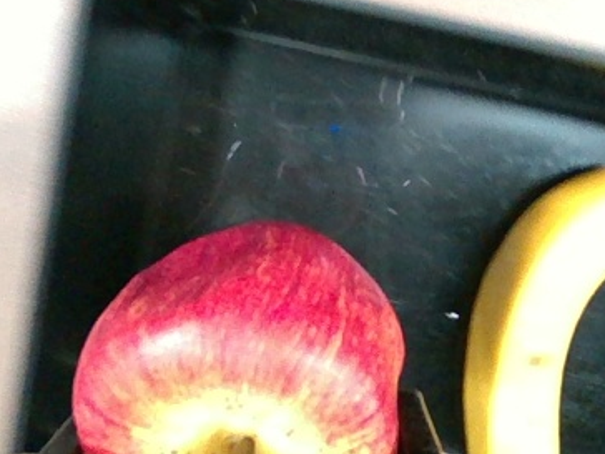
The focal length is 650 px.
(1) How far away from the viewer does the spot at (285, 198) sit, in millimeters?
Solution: 302
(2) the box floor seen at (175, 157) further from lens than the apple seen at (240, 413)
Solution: Yes
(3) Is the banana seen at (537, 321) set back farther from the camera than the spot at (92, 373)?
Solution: Yes
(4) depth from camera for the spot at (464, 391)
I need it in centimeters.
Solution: 29.9
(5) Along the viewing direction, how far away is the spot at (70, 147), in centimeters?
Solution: 21.1
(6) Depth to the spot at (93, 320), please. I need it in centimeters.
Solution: 26.7
